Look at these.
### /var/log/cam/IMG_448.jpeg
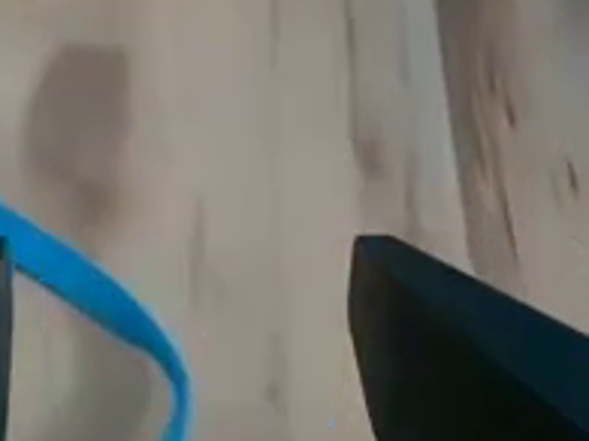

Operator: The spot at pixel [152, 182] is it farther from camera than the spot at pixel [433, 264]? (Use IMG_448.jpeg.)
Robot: Yes.
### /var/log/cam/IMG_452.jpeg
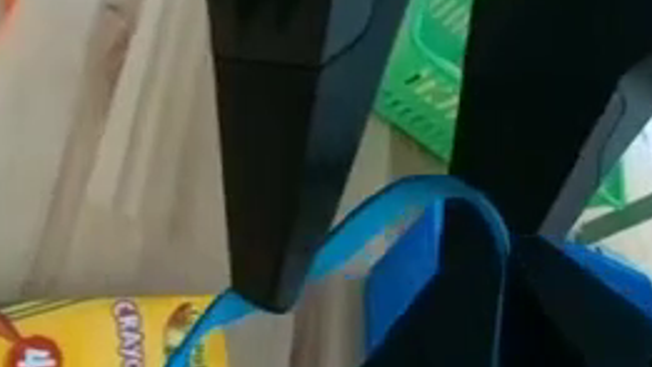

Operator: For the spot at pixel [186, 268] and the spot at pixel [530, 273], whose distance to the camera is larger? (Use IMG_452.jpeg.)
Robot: The spot at pixel [186, 268] sits farther back.
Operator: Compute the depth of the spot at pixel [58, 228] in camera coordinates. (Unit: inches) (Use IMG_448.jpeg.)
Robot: 5.8 inches.
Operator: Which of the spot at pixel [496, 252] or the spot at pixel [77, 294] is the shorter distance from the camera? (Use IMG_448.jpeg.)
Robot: The spot at pixel [77, 294] is the nearer one.
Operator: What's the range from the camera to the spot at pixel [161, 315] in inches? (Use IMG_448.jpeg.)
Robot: Somewhere near 5.8 inches.
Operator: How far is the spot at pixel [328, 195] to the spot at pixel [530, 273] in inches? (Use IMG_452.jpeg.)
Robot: It comes to 1.3 inches.
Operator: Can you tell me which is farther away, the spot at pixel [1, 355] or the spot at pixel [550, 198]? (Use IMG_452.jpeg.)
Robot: The spot at pixel [1, 355] lies farther out.
